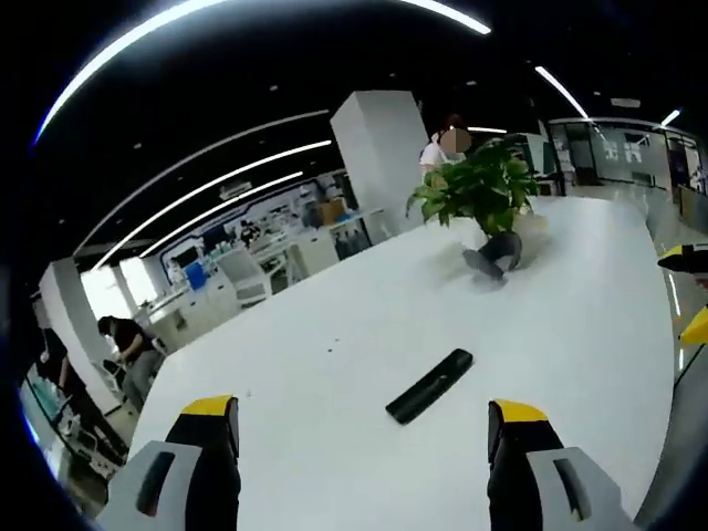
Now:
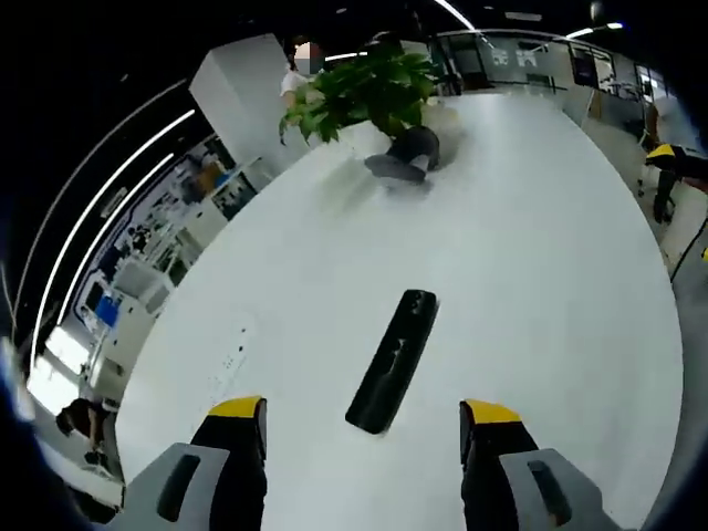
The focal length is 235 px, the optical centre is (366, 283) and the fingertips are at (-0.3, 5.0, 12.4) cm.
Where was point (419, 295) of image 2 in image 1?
[466, 354]
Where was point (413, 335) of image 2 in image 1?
[450, 374]
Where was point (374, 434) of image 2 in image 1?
[400, 422]
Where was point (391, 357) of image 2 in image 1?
[434, 381]
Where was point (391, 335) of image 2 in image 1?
[436, 371]
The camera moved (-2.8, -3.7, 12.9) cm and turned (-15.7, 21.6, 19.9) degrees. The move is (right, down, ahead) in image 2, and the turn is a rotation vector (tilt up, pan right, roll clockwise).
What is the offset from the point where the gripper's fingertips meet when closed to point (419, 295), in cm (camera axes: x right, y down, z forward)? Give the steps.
In image 1: (466, 354)
Lens distortion: too large to triangulate
Depth by eye ≈ 24.0 cm
Right of the camera ≈ 5.6 cm
Down from the camera ≈ 1.3 cm
From the fingertips = (right, down, depth) − fingertips = (5.6, 1.3, 24.0) − (-0.3, 5.0, 12.4) = (5.9, -3.7, 11.6) cm
Is that point where the fingertips would close? no
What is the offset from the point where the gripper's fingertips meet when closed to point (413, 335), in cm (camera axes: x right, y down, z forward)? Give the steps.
In image 1: (450, 374)
Lens distortion: too large to triangulate
Depth by eye ≈ 21.9 cm
Right of the camera ≈ 4.5 cm
Down from the camera ≈ 5.0 cm
From the fingertips = (right, down, depth) − fingertips = (4.5, 5.0, 21.9) − (-0.3, 5.0, 12.4) = (4.8, 0.0, 9.5) cm
Is that point where the fingertips would close? no
